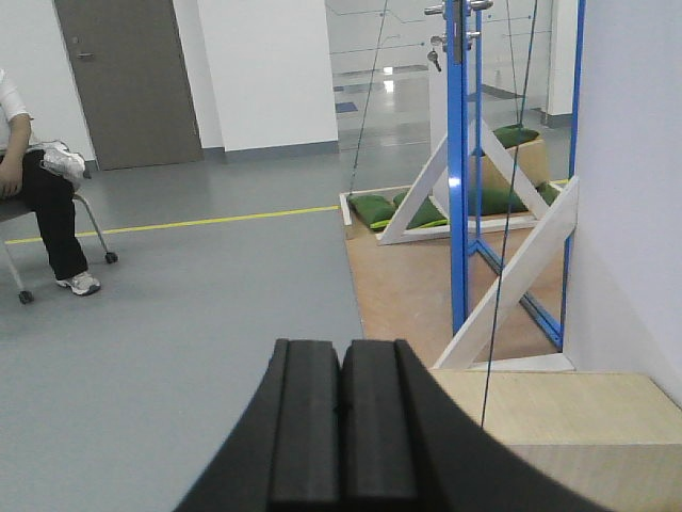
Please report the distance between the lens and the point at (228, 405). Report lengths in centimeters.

159.6 centimeters

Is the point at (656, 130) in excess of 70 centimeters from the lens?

Yes

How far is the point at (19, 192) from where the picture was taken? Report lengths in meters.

2.317 meters

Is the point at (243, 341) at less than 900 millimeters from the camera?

No

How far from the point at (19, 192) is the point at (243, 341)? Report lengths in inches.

49.7 inches

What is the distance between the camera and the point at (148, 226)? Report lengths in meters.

3.268 meters

